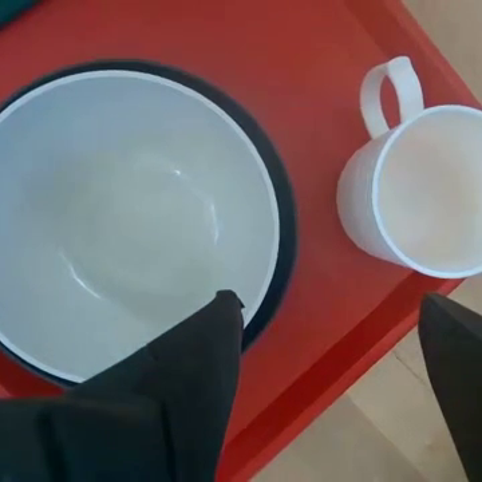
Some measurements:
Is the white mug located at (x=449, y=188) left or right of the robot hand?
Right, as far as I can tell.
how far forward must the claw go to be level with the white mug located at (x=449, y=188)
Around 14.8 cm forward.
